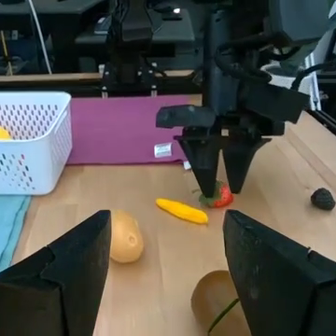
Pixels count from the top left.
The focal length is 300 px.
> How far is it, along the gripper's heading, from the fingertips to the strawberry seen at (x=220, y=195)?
It's 22.4cm.
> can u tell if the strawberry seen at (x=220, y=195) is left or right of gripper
Right, judging by the image.
